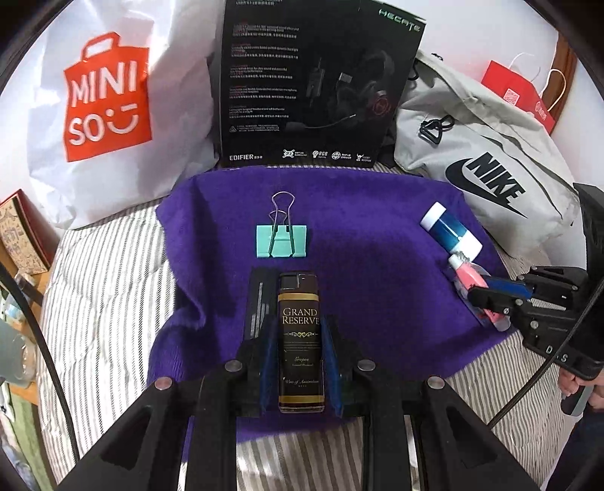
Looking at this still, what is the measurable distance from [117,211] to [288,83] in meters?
0.22

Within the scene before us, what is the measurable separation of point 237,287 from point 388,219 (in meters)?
0.17

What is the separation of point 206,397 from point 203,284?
0.10m

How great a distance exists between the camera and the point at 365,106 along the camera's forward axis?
21.7cm

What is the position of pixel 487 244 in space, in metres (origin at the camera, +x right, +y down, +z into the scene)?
(0.232, -0.022, 0.214)

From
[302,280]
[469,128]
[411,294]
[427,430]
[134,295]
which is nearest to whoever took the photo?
[427,430]

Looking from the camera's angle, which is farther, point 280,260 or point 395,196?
point 395,196

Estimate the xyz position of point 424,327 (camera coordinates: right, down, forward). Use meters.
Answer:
(0.110, 0.057, 0.175)

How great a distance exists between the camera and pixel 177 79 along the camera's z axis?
0.12m

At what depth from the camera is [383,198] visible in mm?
246

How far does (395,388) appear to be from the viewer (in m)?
0.07

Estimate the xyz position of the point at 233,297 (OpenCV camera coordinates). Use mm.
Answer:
(-49, 26, 167)

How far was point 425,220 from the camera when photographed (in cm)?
22.8

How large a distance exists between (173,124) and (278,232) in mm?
136

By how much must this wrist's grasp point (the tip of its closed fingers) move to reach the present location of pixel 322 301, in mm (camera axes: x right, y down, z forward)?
(19, -5, 46)

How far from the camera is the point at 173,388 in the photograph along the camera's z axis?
6.3 centimetres

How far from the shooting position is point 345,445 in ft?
0.40

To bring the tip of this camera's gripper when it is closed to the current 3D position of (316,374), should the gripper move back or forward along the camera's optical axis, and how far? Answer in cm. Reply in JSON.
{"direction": "back", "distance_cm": 2.6}

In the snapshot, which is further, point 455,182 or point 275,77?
point 455,182

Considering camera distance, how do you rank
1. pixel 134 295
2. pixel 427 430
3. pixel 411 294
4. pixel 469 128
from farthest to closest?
pixel 469 128
pixel 411 294
pixel 134 295
pixel 427 430

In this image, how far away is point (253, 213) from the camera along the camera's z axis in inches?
8.22

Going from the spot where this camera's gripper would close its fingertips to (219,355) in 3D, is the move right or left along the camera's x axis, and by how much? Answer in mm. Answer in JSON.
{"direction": "left", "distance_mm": 54}

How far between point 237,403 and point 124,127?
0.19 m

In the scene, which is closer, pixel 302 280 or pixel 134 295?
pixel 302 280

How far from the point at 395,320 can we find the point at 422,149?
0.24 m

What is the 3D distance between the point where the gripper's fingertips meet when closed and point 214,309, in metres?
0.07

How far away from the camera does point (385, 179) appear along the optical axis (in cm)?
23.7
